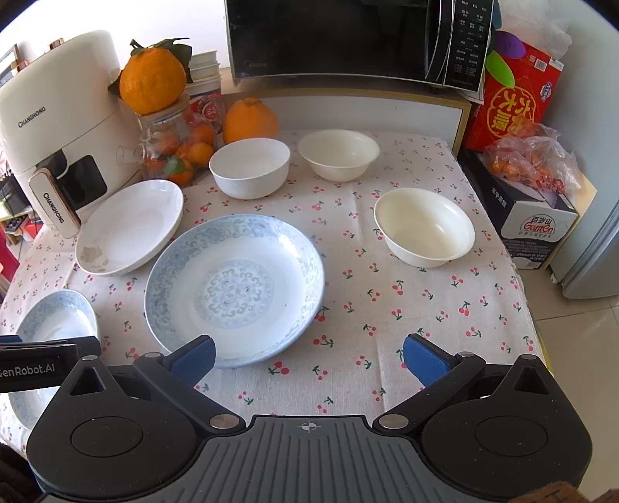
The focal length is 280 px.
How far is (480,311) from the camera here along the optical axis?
0.854 ft

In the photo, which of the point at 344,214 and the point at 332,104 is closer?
the point at 344,214

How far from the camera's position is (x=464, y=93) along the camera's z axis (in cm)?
45.9

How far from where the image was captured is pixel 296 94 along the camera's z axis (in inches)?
18.39

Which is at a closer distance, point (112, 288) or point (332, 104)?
point (112, 288)

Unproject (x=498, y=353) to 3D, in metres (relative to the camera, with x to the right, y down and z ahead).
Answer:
(0.183, 0.084, 0.228)

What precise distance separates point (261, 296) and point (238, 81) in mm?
392

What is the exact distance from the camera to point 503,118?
0.536m

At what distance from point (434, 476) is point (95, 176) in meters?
0.472

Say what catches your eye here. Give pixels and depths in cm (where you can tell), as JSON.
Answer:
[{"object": "bag", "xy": [530, 155], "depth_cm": 47.0}, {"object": "white air fryer", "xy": [54, 132]}, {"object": "plain white plate", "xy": [130, 226], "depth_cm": 34.7}, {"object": "black microwave", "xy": [356, 39], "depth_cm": 35.3}, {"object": "white bowl", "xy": [250, 166], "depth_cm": 39.5}]

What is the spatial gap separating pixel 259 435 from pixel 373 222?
12.45 inches

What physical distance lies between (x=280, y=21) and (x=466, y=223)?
1.310 feet

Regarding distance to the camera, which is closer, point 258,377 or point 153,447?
point 153,447

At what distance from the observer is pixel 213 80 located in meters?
0.394

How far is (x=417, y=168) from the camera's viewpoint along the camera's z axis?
42.3 cm

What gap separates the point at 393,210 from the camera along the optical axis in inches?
12.45

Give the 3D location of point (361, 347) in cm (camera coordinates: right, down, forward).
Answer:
(4.5, 7.0, 24.3)

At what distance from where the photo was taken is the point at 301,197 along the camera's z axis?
0.372 m
